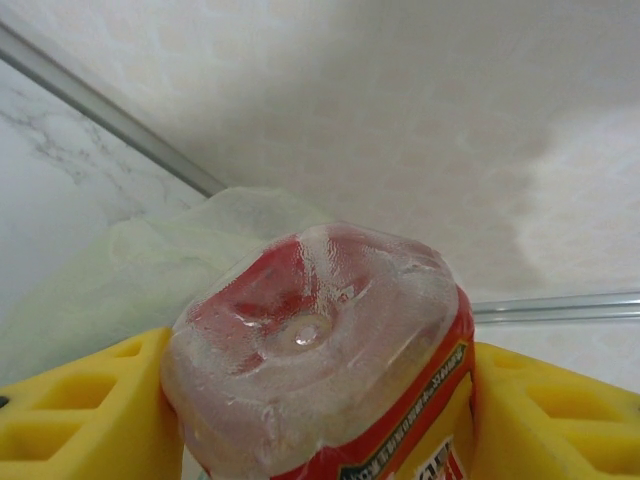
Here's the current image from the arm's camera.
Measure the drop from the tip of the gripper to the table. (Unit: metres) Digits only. 0.326
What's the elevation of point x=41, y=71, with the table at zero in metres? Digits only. 0.000
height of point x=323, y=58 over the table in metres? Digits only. 0.228
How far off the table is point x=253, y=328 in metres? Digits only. 0.325
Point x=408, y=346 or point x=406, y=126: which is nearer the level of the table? point x=406, y=126
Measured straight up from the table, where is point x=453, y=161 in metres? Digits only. 0.271
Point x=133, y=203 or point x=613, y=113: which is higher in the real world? point x=613, y=113
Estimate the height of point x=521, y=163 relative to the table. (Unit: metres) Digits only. 0.326
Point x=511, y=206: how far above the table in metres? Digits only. 0.297
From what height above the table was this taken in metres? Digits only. 0.389
